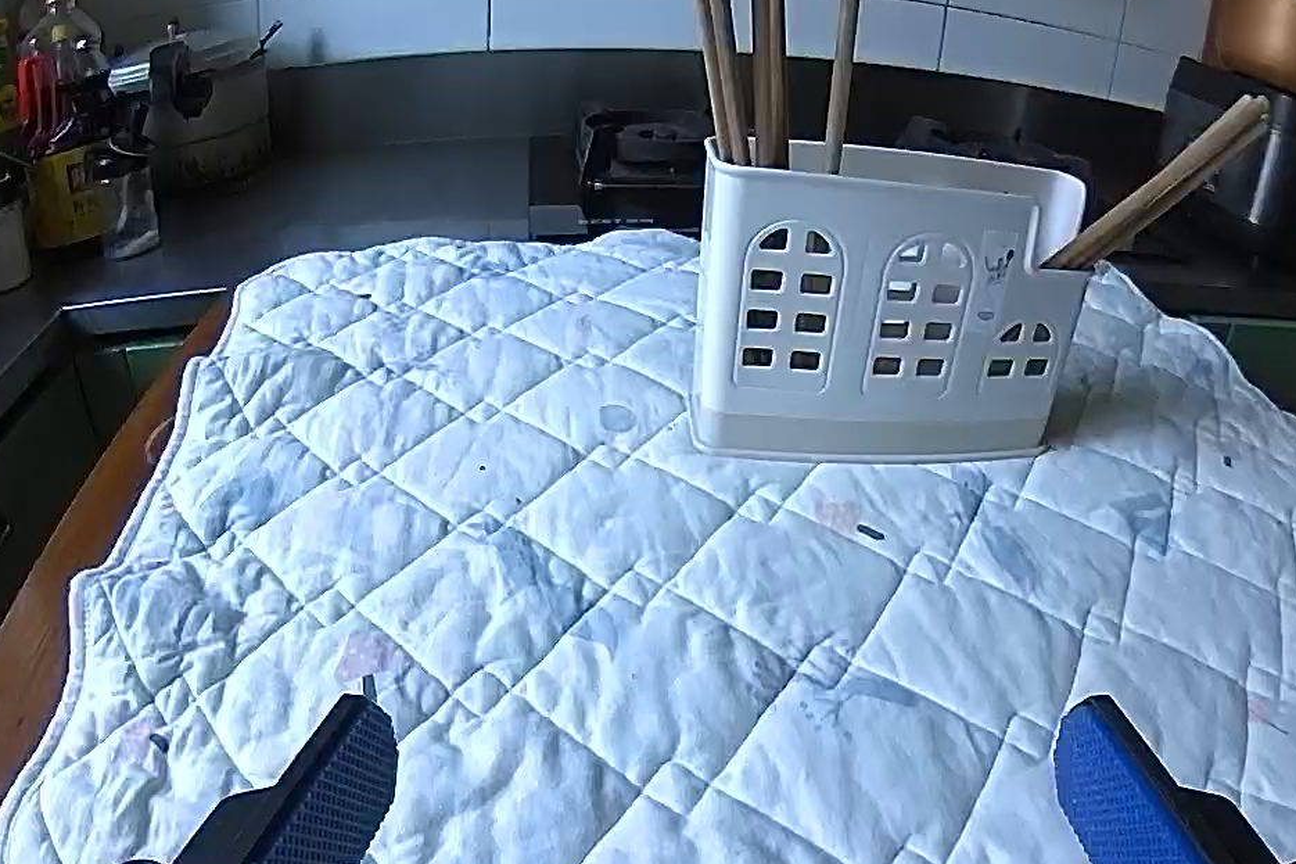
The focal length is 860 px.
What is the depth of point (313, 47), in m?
0.96
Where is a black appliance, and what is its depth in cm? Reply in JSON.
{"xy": [1288, 204], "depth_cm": 87.6}
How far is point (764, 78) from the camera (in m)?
0.31
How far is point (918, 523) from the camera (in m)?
0.38
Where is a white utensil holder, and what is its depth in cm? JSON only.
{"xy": [880, 309], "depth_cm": 37.9}
